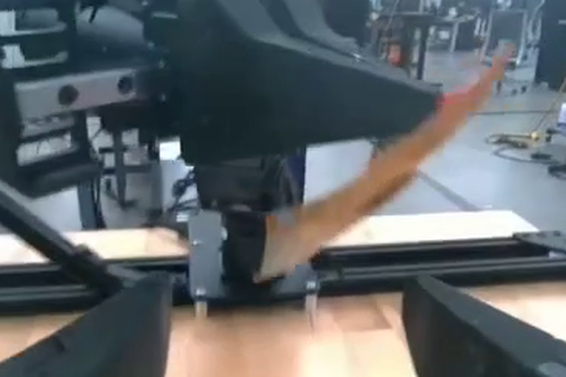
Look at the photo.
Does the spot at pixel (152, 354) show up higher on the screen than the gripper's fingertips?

no

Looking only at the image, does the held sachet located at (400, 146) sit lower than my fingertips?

no

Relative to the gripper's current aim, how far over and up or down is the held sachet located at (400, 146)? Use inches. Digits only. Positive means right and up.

(+1.4, +0.9)

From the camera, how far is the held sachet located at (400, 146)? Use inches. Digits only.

6.0

